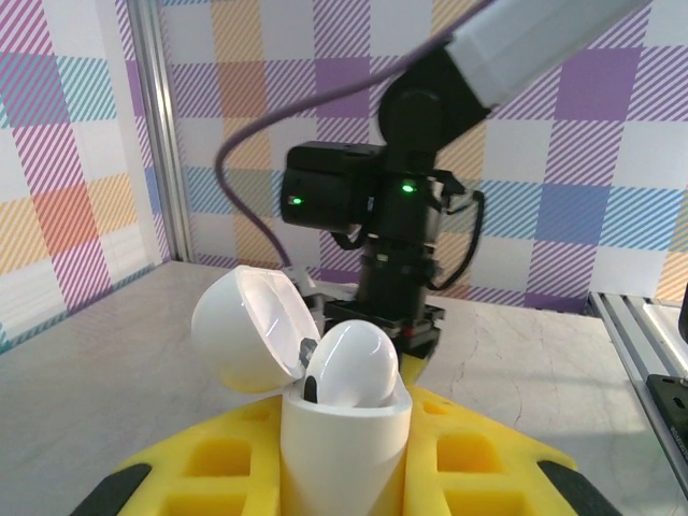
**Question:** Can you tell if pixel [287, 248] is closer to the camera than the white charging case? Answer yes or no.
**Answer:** no

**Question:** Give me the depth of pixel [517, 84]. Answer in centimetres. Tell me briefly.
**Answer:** Pixel [517, 84] is at a depth of 26.0 centimetres.

